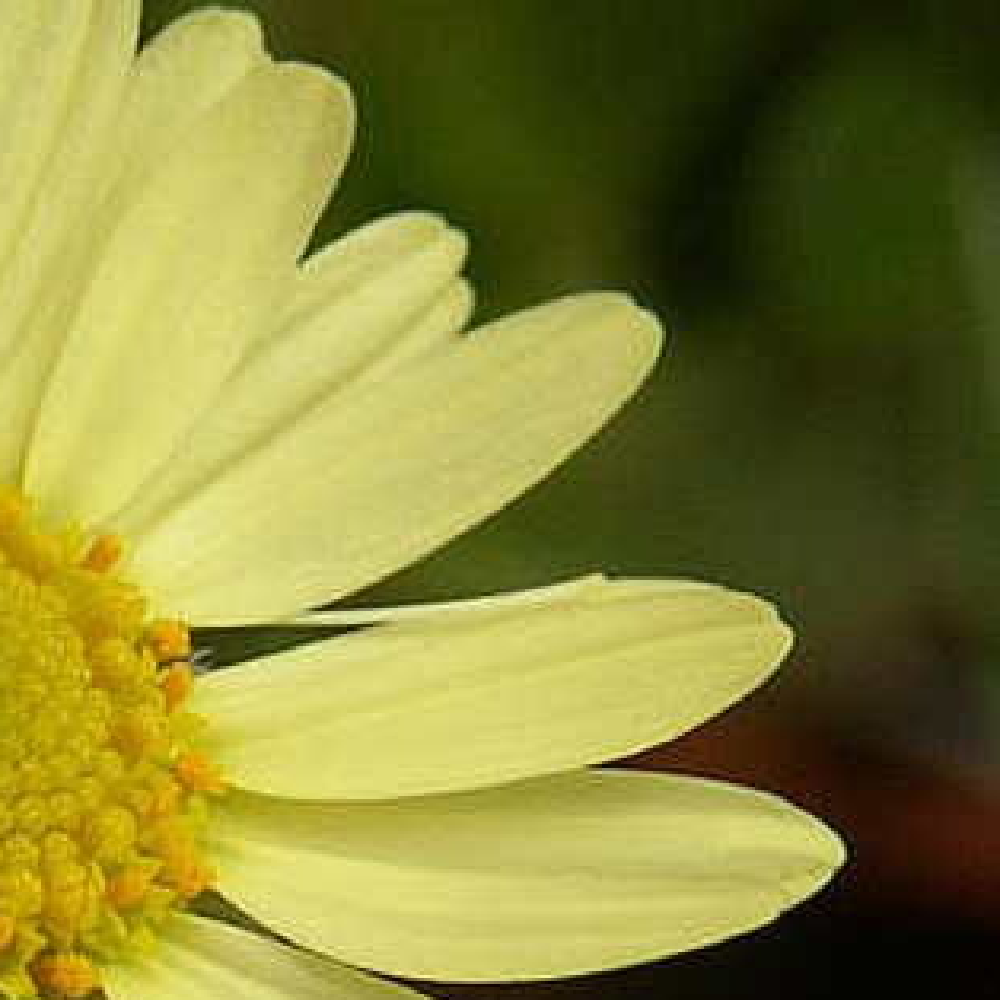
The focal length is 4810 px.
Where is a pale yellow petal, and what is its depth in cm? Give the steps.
Position in the image: (517, 874)
Edges: (224, 880), (835, 861)
Apparent size = √((835 - 224)² + (880 - 861)²) = 611 px
Actual size ≈ 1.6 cm
Depth = focal length · actual size / apparent size = 4810 · 1.6 / 611 = 12.6 cm
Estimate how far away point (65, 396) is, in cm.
13.5
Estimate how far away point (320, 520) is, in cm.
13.6
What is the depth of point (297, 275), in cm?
13.5
